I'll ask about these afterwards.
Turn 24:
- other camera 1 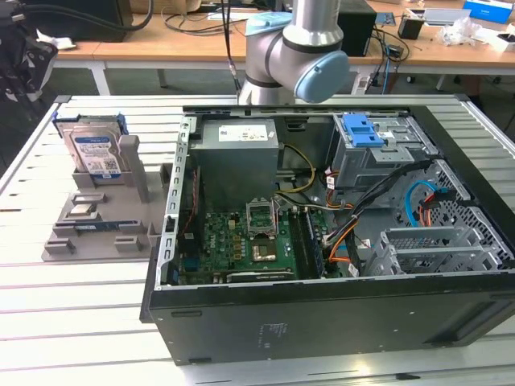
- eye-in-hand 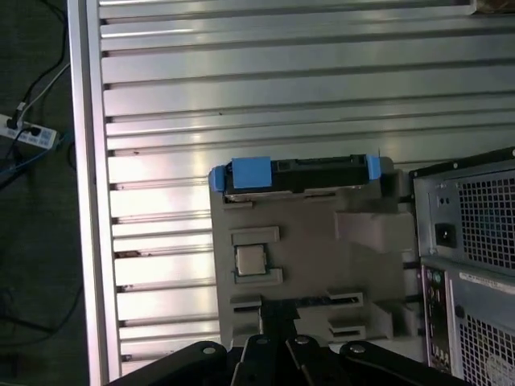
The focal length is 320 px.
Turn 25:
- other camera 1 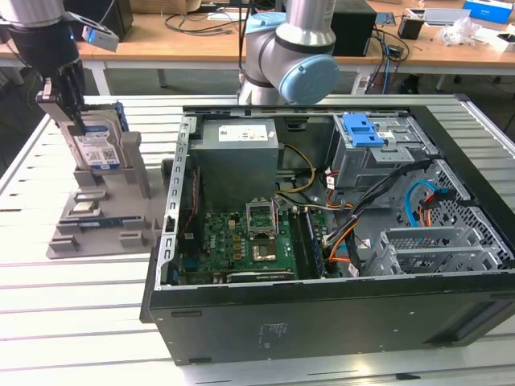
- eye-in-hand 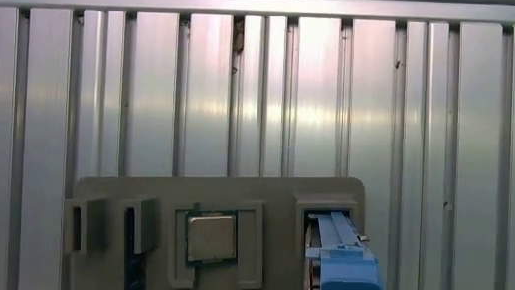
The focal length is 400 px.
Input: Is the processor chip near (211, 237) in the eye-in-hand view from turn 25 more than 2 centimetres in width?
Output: Yes
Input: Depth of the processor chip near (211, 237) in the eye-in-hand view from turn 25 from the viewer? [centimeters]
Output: 27.1 centimetres from the camera.
